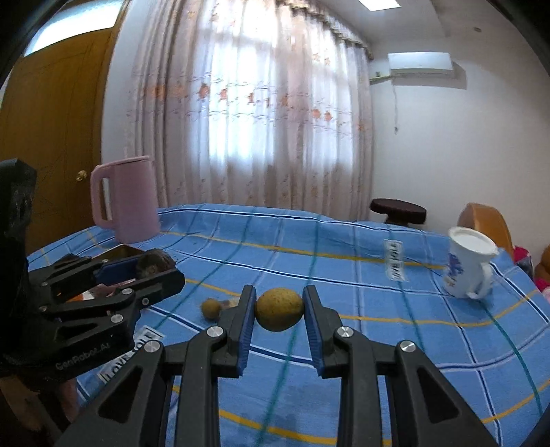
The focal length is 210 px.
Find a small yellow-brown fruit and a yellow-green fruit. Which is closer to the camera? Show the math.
Small yellow-brown fruit: pixel (210, 308), depth ≈ 22.8 cm
Yellow-green fruit: pixel (279, 308), depth ≈ 10.5 cm
Depths: 10.5 < 22.8
Answer: yellow-green fruit
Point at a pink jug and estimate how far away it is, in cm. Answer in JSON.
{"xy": [132, 188], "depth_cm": 41.6}
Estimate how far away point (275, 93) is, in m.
1.254
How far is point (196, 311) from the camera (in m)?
0.244
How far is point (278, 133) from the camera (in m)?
1.363
